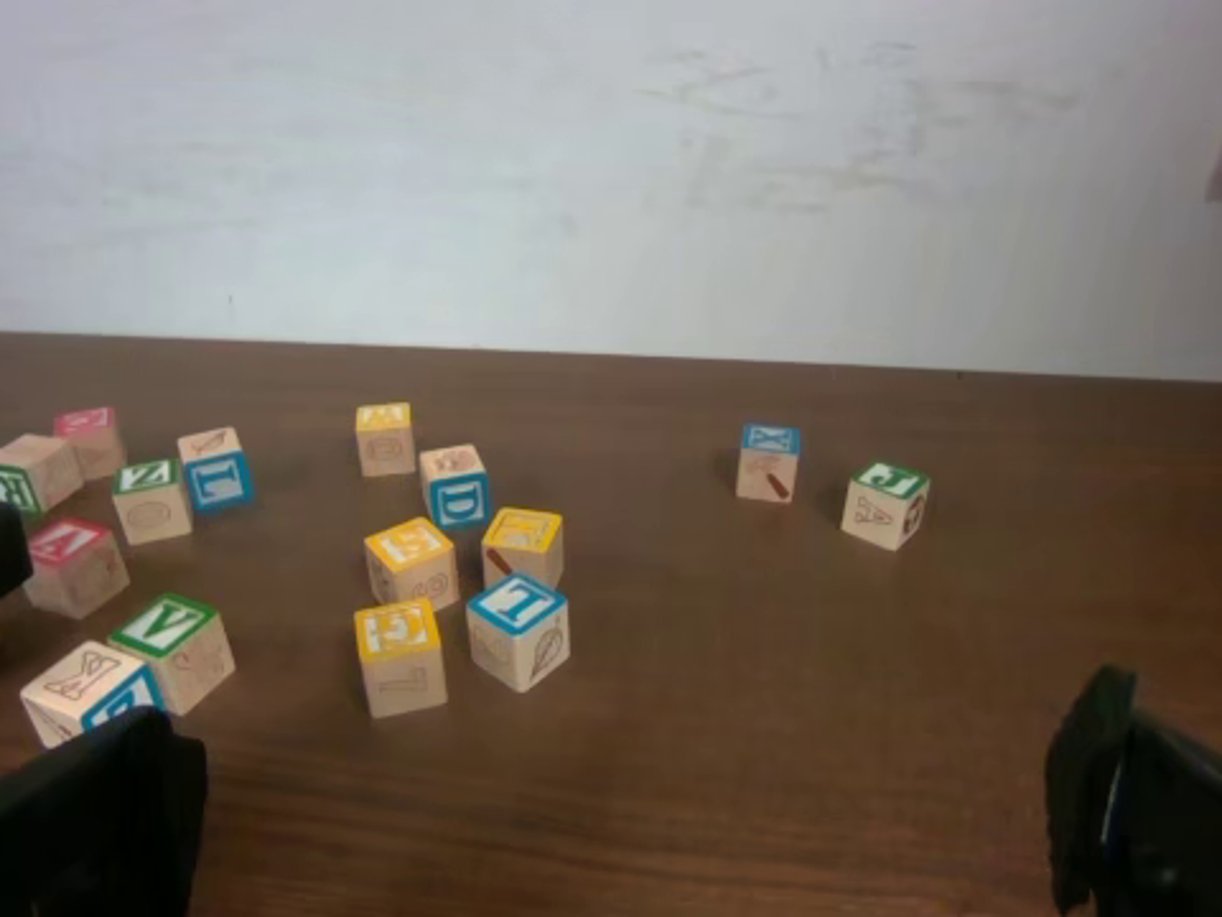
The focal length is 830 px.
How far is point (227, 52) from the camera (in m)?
0.551
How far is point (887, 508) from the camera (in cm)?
41.3
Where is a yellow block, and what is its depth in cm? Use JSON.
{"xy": [395, 627], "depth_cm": 32.1}
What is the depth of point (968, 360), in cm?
60.4
